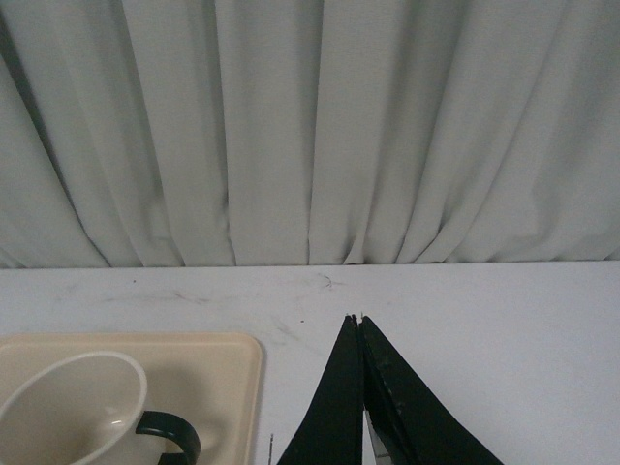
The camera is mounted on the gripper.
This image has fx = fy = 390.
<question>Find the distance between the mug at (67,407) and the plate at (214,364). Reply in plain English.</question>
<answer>The segment joining the mug at (67,407) and the plate at (214,364) has a length of 133 millimeters.</answer>
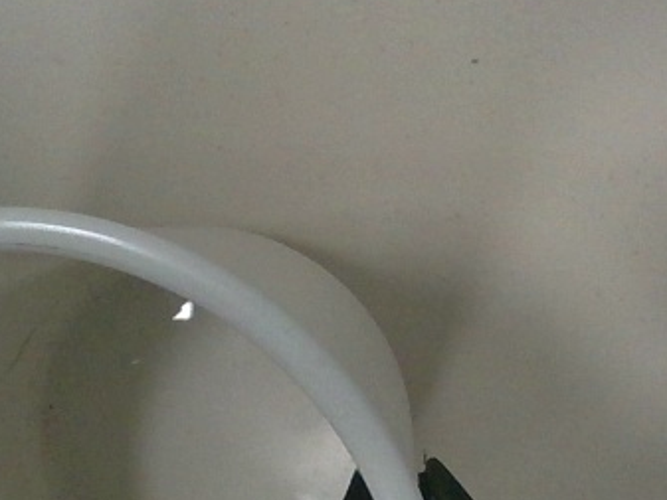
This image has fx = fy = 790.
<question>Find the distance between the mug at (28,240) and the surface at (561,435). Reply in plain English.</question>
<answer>The segment joining the mug at (28,240) and the surface at (561,435) has a length of 139 millimeters.</answer>
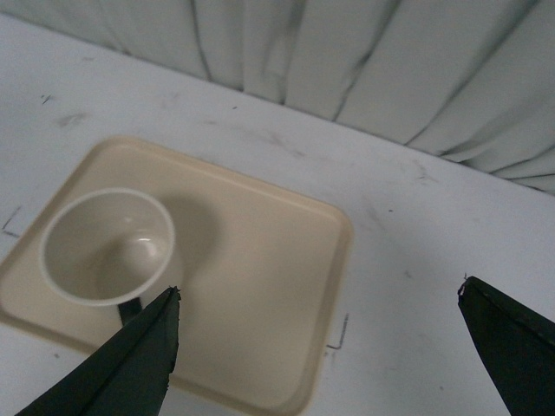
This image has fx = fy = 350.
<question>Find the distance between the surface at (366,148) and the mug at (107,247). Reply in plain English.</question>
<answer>The segment joining the surface at (366,148) and the mug at (107,247) has a length of 327 millimeters.</answer>
